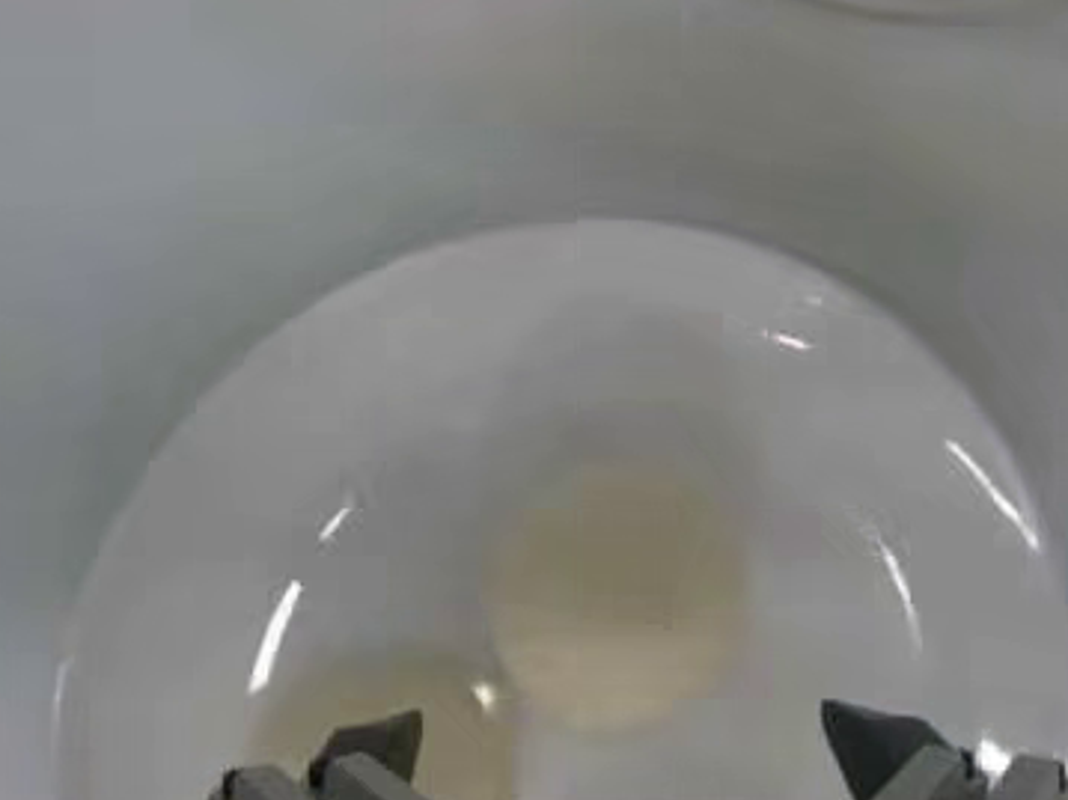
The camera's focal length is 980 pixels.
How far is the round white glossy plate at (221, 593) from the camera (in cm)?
28.8
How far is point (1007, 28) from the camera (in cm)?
32.8
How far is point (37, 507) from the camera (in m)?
0.275
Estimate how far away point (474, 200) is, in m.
0.296
